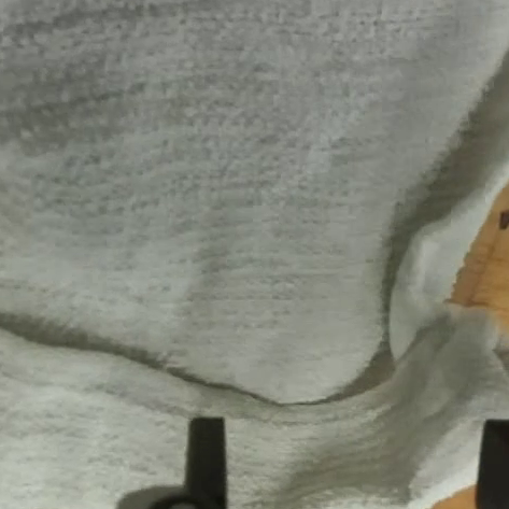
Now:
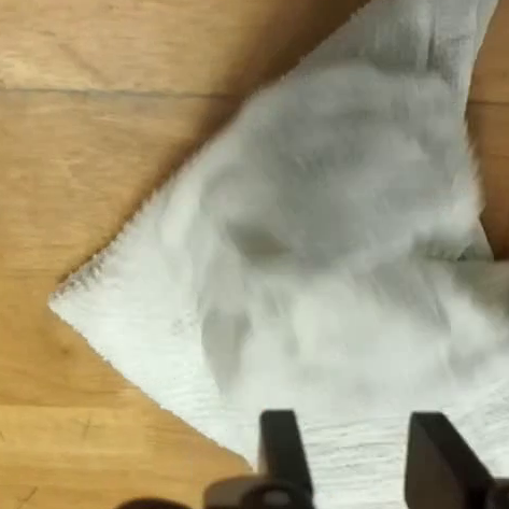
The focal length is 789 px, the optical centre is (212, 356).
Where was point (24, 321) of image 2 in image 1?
out of view
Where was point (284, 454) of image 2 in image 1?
on the gripper
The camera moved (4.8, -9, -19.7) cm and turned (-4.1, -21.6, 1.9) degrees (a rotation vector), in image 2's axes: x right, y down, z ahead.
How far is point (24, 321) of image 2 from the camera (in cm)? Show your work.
Match in image 1: out of view, so can't triangulate
Depth ≈ 35.6 cm
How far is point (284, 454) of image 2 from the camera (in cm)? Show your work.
Match in image 1: it moves with the camera, so can't triangulate
Depth ≈ 14.6 cm
